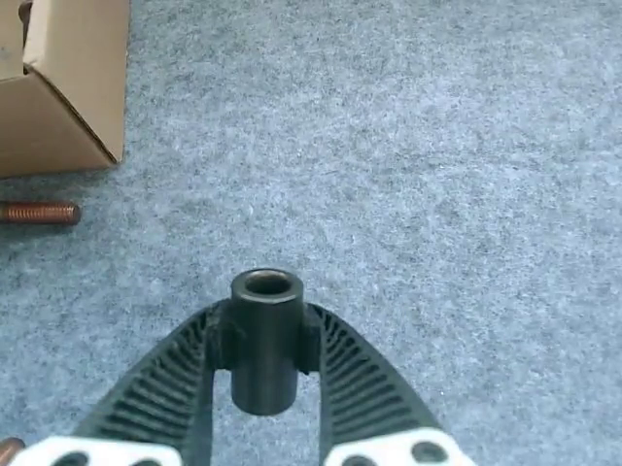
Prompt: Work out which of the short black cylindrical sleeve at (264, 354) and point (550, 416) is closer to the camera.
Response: The short black cylindrical sleeve at (264, 354).

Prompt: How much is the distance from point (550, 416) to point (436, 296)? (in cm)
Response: 5.6 cm.

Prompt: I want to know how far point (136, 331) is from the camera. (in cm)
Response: 17.4 cm.

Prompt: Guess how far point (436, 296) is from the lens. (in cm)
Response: 17.5 cm.

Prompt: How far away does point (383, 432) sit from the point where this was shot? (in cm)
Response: 8.1 cm.

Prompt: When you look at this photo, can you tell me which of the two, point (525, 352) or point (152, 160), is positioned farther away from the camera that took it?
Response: Point (152, 160).

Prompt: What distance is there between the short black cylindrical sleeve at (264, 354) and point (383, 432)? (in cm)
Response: 3.9 cm.

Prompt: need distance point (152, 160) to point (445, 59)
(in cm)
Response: 14.7 cm.

